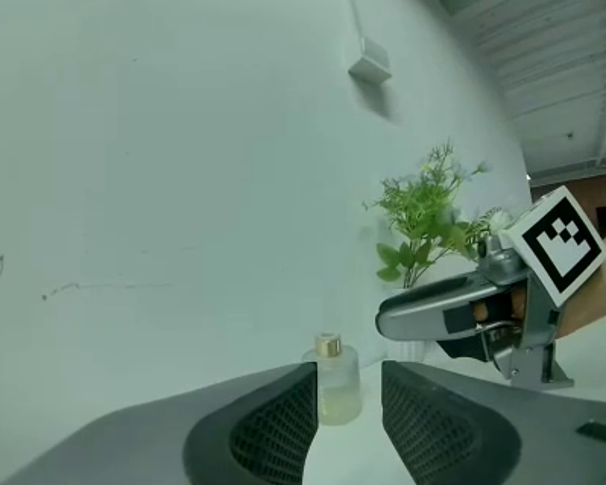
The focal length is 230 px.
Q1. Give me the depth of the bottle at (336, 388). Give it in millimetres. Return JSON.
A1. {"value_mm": 227}

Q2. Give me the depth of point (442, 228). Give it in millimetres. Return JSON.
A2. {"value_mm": 279}

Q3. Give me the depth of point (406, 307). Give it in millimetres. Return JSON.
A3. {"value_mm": 172}

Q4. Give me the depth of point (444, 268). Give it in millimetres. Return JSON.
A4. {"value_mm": 486}

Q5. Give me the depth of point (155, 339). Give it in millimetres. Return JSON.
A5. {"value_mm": 233}

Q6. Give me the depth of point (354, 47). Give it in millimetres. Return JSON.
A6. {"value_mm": 386}

